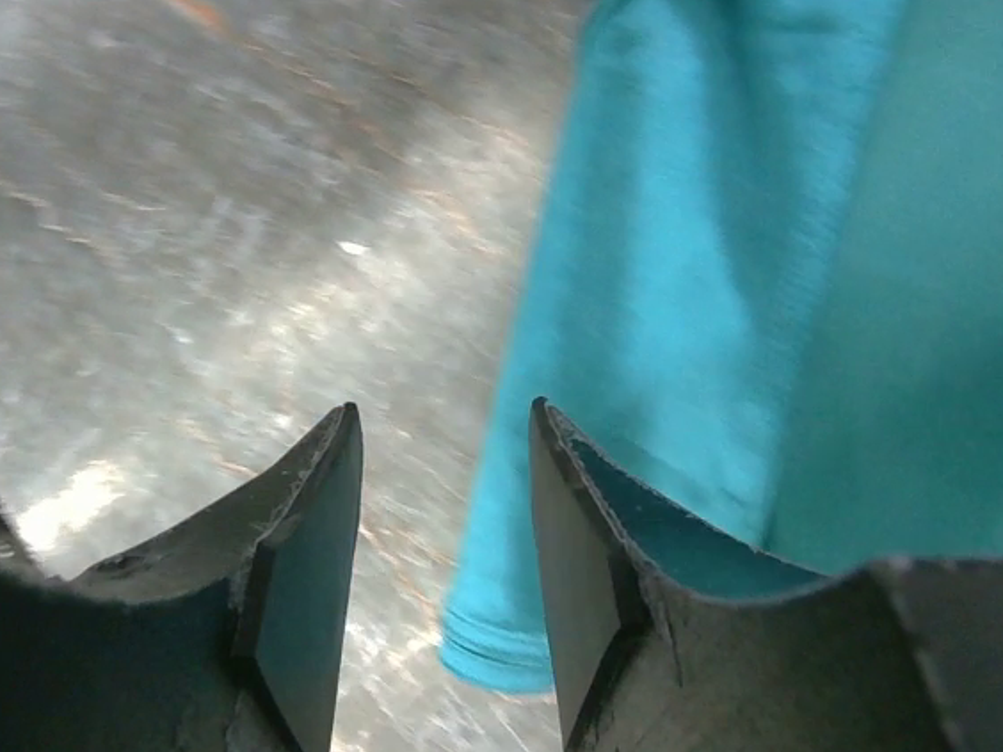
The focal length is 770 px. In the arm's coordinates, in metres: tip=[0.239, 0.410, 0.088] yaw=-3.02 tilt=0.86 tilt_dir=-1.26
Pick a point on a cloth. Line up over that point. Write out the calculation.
Cloth: at (874, 217)
Spot straight below the gripper: (502, 380)
Gap right in the picture ≈ 0.098 m
Gap up in the picture ≈ 0.045 m
Picture right, in the arm's axes = (cos(yaw), sin(yaw)) = (cos(-3.02), sin(-3.02)) = (-0.993, -0.121)
Picture up, in the arm's axes = (-sin(yaw), cos(yaw)) = (0.121, -0.993)
Move = gap right × picture right + gap up × picture up = 0.098 × (-0.993, -0.121) + 0.045 × (0.121, -0.993) = (-0.092, -0.057) m
Target = tip + move = (0.239, 0.410) + (-0.092, -0.057) = (0.147, 0.353) m
Length of the move = √((-0.092)² + (-0.057)²) = 0.108 m
Already lined up (within 0.02 m)? 0.108 ≥ 0.02, so no
